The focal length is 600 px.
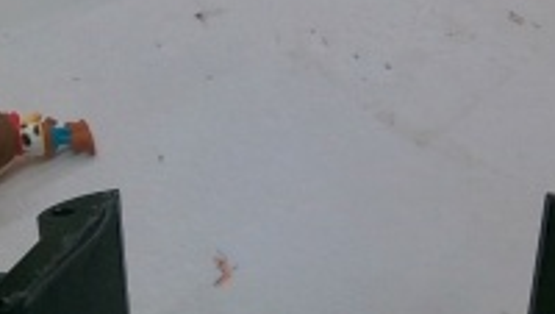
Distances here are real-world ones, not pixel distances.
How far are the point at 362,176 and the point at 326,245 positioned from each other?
1.33 inches

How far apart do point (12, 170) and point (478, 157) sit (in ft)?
0.555

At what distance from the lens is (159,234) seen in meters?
0.196

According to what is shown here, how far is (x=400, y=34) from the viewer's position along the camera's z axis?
0.275m

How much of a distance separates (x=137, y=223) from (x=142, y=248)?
0.011 m

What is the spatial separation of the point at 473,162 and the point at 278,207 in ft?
0.245

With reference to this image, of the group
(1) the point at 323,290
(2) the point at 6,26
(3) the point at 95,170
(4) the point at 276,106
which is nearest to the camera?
(1) the point at 323,290

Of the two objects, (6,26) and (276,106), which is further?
(6,26)

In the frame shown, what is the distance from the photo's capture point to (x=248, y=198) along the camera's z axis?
20.7cm

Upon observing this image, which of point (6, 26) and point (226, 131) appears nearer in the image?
point (226, 131)

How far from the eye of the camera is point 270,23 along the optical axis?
0.911ft

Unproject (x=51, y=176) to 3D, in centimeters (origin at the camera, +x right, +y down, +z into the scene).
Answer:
(-8.0, 0.7, 21.2)

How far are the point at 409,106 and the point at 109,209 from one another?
0.555 ft

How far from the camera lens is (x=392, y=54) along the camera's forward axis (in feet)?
0.869

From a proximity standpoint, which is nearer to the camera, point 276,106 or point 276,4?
point 276,106

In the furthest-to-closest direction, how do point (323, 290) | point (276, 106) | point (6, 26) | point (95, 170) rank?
point (6, 26) → point (276, 106) → point (95, 170) → point (323, 290)

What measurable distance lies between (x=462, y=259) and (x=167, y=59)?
0.145 m

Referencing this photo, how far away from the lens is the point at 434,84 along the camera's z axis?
0.251m

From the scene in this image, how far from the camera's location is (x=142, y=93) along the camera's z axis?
0.243 metres

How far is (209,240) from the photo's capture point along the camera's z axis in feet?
0.640

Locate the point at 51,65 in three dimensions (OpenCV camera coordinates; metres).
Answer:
(-0.095, -0.038, 0.254)

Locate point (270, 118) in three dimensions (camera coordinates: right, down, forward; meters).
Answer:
(-0.003, -0.015, 0.235)

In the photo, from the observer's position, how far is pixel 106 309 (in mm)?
91
